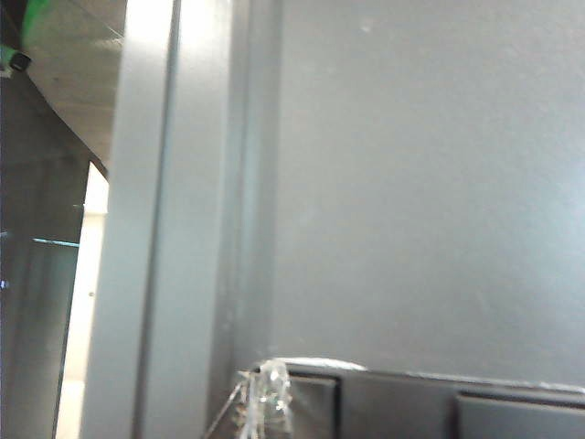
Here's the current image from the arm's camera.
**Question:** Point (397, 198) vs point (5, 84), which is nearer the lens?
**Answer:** point (397, 198)

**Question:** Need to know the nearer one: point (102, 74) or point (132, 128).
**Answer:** point (132, 128)

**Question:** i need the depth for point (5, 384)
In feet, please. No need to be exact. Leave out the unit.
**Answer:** 9

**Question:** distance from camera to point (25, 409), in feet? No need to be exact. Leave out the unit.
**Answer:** 10

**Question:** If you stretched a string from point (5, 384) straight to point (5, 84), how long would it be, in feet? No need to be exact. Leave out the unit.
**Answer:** 7

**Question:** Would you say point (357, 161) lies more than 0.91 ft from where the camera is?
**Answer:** no

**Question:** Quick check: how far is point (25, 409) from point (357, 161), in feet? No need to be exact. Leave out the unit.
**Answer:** 12

